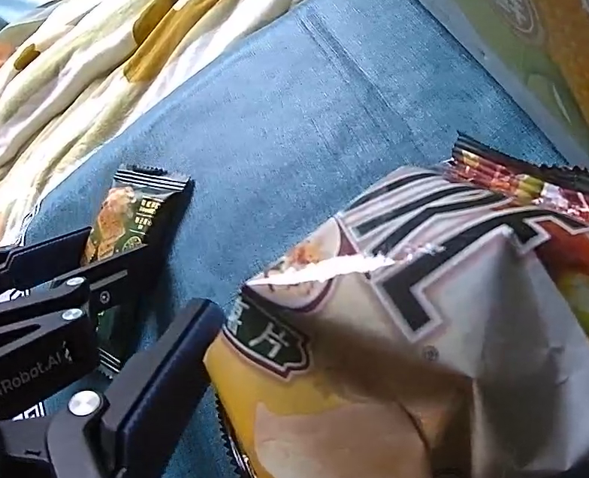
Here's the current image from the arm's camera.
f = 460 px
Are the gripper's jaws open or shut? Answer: Open
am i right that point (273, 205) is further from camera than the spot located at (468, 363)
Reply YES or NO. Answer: YES
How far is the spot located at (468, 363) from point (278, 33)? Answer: 0.197 m
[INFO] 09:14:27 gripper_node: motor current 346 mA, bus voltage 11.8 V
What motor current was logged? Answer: The logged motor current was 346 mA.
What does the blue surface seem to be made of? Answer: Woven fabric
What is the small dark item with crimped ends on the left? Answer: It is a small packet, apparently a wrapped snack.
